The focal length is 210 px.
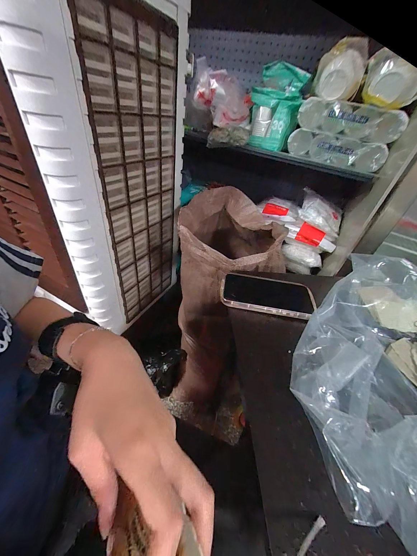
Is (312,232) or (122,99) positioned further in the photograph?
(312,232)

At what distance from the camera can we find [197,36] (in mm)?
741

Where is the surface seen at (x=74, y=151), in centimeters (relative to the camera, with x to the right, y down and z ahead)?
(-24.2, -22.8, 37.3)

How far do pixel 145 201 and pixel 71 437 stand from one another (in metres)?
0.547

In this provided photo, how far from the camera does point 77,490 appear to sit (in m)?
0.222

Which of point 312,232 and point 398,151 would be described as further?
point 312,232

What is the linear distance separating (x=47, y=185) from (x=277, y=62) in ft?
2.487

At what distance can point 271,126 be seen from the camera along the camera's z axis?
2.148 feet

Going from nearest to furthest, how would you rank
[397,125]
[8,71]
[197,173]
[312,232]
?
[8,71] → [397,125] → [312,232] → [197,173]

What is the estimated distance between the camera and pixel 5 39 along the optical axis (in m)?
0.274

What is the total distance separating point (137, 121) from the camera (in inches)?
18.21

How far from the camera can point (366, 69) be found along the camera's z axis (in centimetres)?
54.6

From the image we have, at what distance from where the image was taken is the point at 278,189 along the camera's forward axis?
0.961 m

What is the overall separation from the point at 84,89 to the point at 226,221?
0.510 meters

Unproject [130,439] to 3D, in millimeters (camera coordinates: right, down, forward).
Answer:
(-51, 106, 135)

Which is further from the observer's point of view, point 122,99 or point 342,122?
point 342,122

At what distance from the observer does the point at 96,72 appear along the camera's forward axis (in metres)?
0.352

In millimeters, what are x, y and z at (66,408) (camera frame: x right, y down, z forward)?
(-147, 136, 215)

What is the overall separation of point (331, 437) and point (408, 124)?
2.581 ft

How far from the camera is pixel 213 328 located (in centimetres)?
60.0

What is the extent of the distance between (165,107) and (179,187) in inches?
8.93

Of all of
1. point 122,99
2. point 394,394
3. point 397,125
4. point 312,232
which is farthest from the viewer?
point 312,232

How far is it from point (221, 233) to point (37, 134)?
578 millimetres
